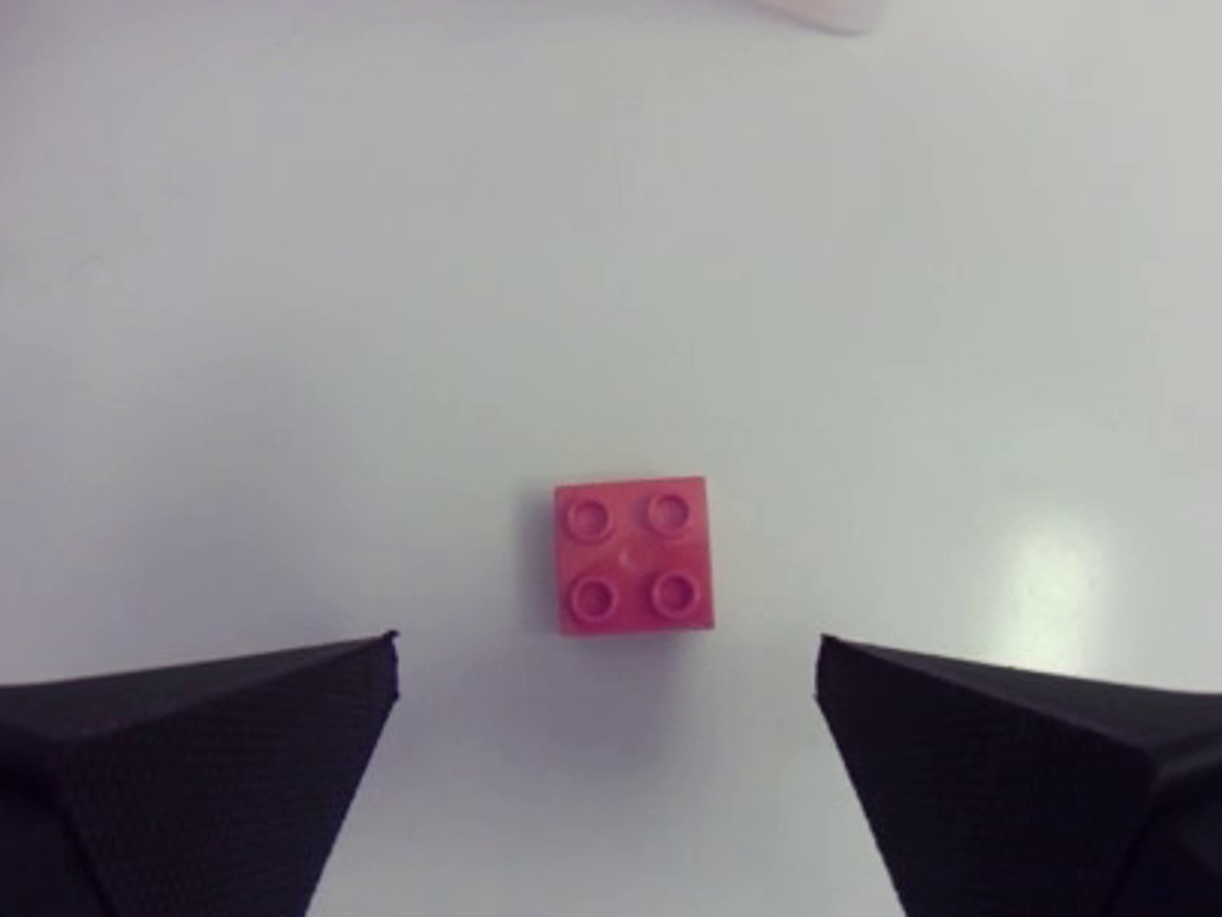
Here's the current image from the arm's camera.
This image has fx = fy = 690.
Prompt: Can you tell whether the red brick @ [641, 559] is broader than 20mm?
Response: Yes

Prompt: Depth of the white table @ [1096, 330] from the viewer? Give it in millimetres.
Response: 156mm, roughly.

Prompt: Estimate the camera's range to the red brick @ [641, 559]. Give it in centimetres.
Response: About 13.8cm.

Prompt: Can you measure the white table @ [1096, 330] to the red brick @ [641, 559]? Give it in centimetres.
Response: Close to 14.4cm.

